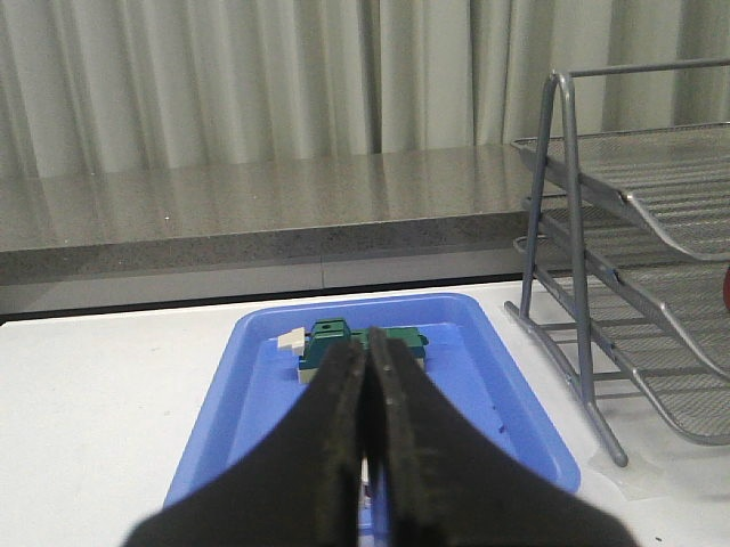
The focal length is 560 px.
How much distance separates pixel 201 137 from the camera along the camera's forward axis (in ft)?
4.010

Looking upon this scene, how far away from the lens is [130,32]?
1143mm

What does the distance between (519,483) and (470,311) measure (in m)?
0.527

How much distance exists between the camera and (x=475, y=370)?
524mm

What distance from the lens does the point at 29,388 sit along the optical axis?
0.561 metres

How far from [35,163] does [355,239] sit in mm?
893

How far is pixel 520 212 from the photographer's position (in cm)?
70.8

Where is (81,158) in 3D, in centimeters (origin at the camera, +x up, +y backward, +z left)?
(19.7, -124.4, 62.8)

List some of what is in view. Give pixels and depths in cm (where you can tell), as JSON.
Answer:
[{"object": "blue tray", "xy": [252, 377], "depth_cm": 54.2}, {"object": "rack", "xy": [639, 194]}]

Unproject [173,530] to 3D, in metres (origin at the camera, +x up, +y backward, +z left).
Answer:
(-0.030, -0.060, 0.020)

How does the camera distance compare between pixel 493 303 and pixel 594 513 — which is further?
pixel 493 303

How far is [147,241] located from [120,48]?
0.658 metres

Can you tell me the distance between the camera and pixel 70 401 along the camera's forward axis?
0.532 meters

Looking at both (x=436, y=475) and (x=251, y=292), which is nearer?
(x=436, y=475)

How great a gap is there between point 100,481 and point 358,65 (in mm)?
923

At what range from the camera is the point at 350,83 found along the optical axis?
3.790ft

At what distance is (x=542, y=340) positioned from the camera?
1.768ft
